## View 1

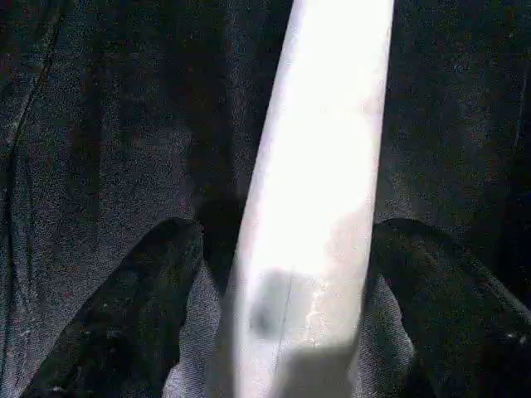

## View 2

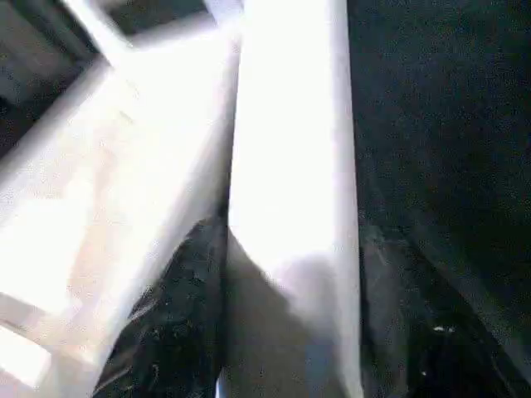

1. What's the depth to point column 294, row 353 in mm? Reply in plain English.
Approximately 87 millimeters.
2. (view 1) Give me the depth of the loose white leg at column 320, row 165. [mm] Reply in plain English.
I'd estimate 91 millimeters.
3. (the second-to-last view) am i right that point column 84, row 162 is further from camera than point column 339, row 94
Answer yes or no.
yes
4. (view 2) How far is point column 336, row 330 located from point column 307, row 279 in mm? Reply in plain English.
About 15 millimeters apart.
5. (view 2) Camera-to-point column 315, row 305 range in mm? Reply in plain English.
That's 89 millimeters.
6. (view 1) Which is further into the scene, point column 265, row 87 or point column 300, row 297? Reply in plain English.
Looks like point column 265, row 87.
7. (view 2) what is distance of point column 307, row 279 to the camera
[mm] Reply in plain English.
Maybe 90 millimeters.
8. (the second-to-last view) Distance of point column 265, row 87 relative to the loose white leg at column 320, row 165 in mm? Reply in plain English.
Estimated: 60 millimeters.
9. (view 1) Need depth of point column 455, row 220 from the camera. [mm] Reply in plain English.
Its depth is about 127 millimeters.
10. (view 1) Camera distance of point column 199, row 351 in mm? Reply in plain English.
Roughly 121 millimeters from the viewpoint.
